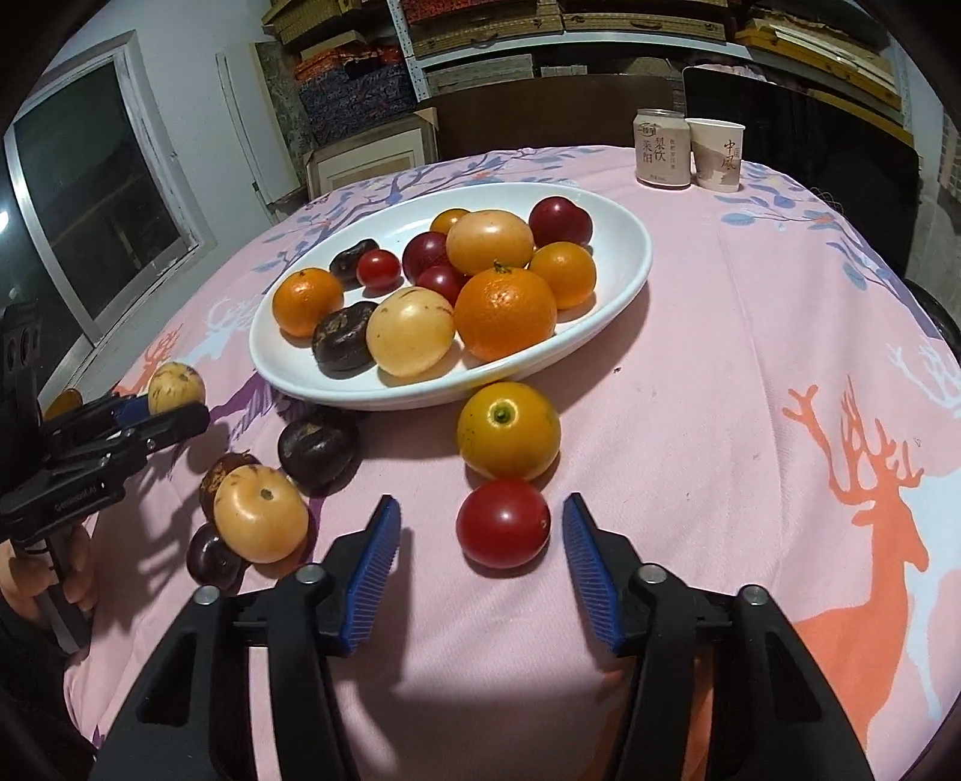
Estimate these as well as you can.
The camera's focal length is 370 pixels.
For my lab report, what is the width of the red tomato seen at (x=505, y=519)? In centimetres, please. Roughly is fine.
3 centimetres.
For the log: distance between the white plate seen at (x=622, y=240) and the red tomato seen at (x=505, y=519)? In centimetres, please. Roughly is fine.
18 centimetres.
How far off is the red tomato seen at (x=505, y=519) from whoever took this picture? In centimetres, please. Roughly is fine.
11 centimetres.
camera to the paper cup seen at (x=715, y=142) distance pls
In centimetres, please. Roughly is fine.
26 centimetres.
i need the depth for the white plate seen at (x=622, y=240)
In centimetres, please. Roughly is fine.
20 centimetres.
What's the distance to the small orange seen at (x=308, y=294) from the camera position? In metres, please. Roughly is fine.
0.20 metres.
